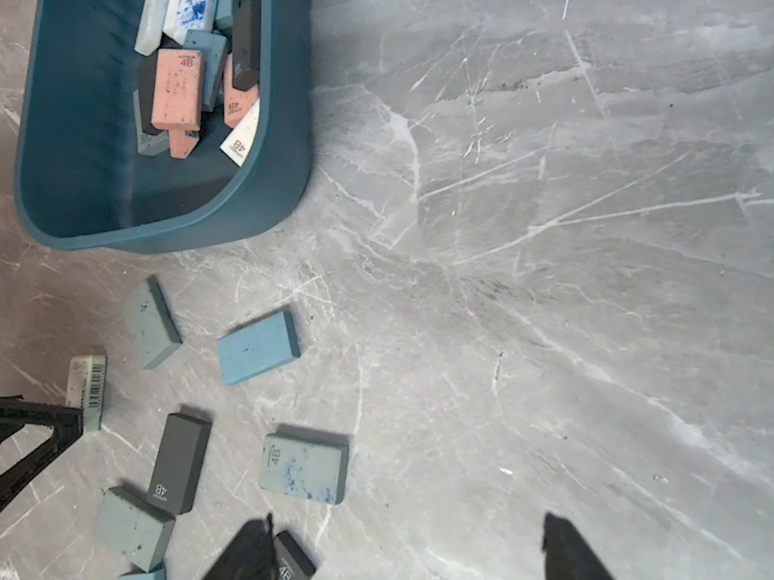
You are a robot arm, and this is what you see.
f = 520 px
1. Nudging the blue eraser at <261, 345> so it sits further from the image's vertical centre line means moving it which way, right or left?
left
2. Moving sideways at a steady speed, the black eraser at <184, 439> would exit the picture slowest by heading which way, right or left?
right
3. Rotate the picture 90 degrees anticlockwise: which edge, bottom or top, is the pink eraser at <179, 65> now closer to?
bottom
4. If the image centre were the origin and the x-axis pointed left, would the blue eraser at <261, 345>'s x value be negative or positive?
positive
5. To crop the black eraser at <184, 439> out of the photo while keeping the blue eraser at <261, 345>, which edge should you trim from: top or bottom?
bottom
6. Relative to the pink eraser at <179, 65>, is steering to the left a move away from or toward it?
toward
